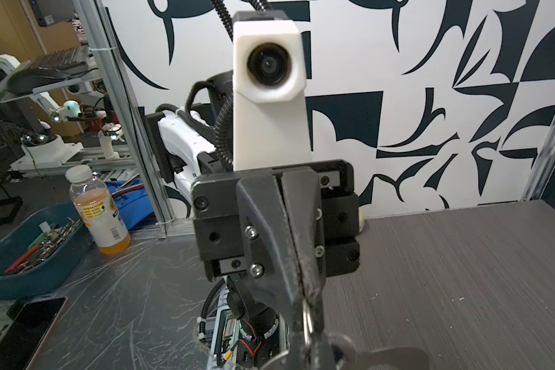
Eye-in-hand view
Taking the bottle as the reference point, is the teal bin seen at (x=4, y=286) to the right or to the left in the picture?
left
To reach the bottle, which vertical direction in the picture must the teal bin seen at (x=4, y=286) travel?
up
